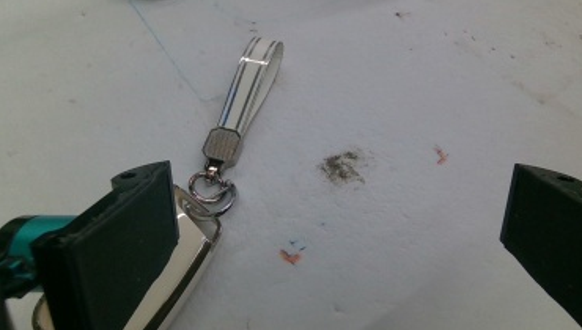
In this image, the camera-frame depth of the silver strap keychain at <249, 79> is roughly 18.8 cm.
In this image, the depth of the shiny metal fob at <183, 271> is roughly 13.3 cm.
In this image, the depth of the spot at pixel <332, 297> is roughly 14.1 cm.
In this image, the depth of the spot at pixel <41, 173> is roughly 17.1 cm.
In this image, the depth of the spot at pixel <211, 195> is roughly 16.4 cm.
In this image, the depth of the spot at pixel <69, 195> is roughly 16.4 cm.
